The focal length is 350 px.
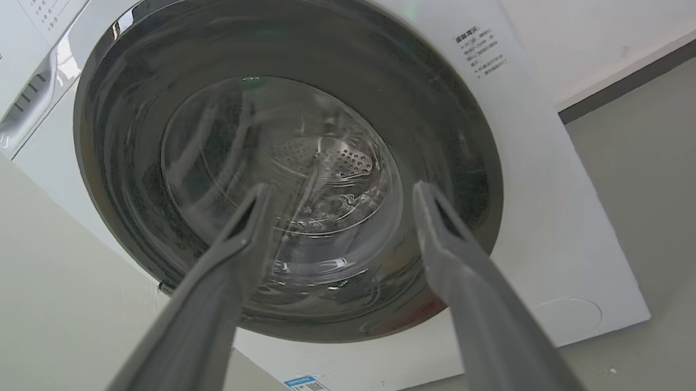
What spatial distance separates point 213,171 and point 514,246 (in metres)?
0.408

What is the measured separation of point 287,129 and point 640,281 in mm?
596

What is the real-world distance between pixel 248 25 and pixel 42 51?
0.291m

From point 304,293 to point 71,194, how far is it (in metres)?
0.355

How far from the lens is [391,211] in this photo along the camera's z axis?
443mm

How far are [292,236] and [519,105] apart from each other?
0.354 meters

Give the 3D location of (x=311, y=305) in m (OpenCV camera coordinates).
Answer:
(-0.056, 0.164, 0.535)

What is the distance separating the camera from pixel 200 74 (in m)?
0.351

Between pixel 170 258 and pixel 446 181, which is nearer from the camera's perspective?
pixel 446 181

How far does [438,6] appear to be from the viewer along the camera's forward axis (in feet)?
0.993

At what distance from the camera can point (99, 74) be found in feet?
1.168

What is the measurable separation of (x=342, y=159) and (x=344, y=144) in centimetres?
2.5

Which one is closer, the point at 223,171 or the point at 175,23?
the point at 175,23

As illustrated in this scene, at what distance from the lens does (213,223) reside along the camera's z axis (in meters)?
0.514

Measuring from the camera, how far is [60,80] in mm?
408

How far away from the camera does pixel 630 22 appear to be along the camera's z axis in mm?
782

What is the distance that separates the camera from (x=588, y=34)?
2.643 feet

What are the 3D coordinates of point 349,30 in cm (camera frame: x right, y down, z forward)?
(0.1, -14.2, 29.4)

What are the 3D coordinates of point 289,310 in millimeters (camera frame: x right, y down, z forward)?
(-89, 175, 544)

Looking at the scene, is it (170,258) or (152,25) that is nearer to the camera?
(152,25)

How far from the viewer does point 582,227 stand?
42.3 cm
